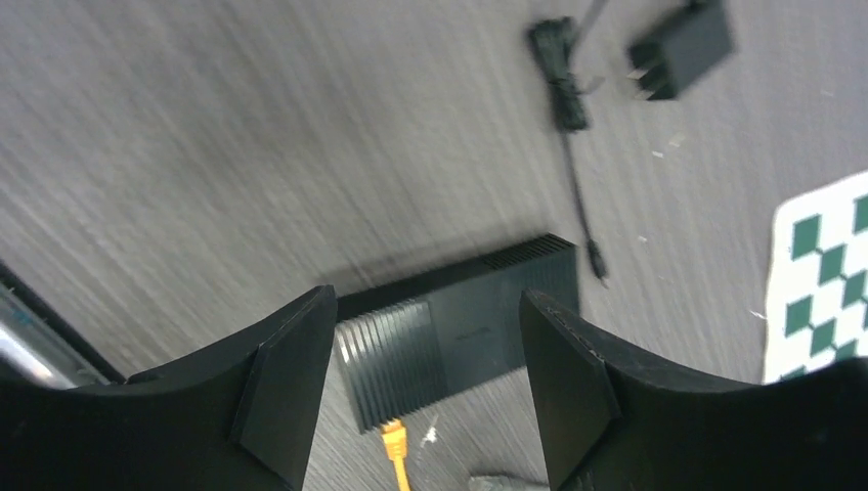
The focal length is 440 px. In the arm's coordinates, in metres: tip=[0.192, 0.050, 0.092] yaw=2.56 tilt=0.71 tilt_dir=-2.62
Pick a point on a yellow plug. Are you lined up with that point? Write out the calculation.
Yellow plug: pixel (393, 430)
Where the gripper would land if lowered straight down: (366, 242)
Offset right in the image ≈ 0.008 m
Offset up in the image ≈ -0.104 m
Image right, in the arm's axes = (cos(yaw), sin(yaw)) = (cos(2.56), sin(2.56)) = (-0.836, 0.549)
Image up, in the arm's axes = (-sin(yaw), cos(yaw)) = (-0.549, -0.836)
Move = offset right · image right + offset up · image up = 0.008 · (-0.836, 0.549) + (-0.104) · (-0.549, -0.836) = (0.050, 0.091) m
Goal = tip + move = (0.192, 0.050) + (0.050, 0.091) = (0.242, 0.141) m
Distance to move = √(0.050² + 0.091²) = 0.104 m
Lined up (within 0.02 m)? 0.104 ≥ 0.02, so no
